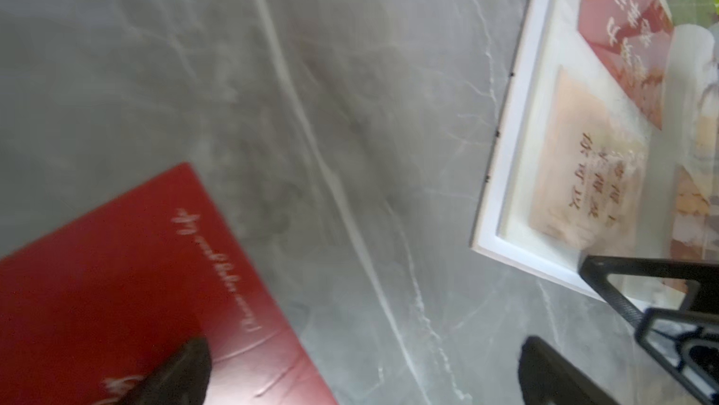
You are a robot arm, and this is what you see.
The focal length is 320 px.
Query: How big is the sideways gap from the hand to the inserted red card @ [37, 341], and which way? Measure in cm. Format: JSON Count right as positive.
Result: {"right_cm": -8.0}
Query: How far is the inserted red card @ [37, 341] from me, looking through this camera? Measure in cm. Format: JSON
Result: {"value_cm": 7.8}
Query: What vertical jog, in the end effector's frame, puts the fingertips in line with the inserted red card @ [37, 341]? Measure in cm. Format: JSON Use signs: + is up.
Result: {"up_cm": 1.9}
